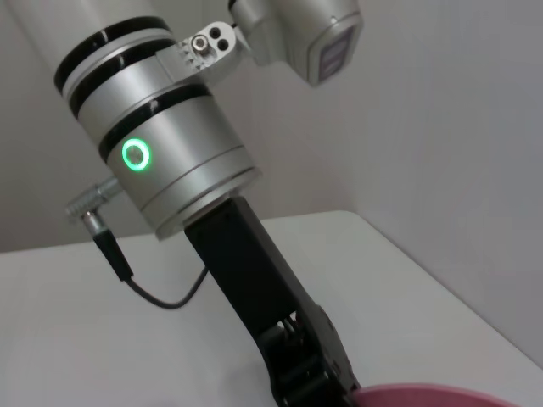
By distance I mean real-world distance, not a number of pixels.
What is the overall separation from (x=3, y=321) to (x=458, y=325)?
447mm

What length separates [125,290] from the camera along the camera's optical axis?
1.843 feet

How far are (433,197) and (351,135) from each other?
0.584 feet

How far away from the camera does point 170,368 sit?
45.1 cm

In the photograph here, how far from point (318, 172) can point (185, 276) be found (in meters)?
0.309

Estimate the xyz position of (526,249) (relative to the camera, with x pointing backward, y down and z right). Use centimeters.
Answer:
(-44.9, 3.9, 21.6)

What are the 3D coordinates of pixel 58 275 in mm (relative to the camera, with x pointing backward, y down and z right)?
(-588, 80, -249)

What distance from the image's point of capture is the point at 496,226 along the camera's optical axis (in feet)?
1.572

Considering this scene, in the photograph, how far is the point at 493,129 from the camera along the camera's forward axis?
0.466 metres

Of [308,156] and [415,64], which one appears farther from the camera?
[308,156]

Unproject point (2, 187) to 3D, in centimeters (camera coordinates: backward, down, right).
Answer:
(-98.4, -3.2, -52.2)

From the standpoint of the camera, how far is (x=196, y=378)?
1.446 feet

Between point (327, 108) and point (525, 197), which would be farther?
point (327, 108)

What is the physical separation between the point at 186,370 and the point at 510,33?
0.395 m

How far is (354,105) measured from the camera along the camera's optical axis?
678 millimetres

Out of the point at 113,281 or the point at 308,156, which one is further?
the point at 308,156

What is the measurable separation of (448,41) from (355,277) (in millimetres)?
268

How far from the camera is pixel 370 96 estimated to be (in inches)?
25.29

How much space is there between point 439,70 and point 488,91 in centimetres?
6.9

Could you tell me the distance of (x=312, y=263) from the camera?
0.619 m

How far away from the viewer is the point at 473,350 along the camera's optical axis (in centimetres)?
47.8
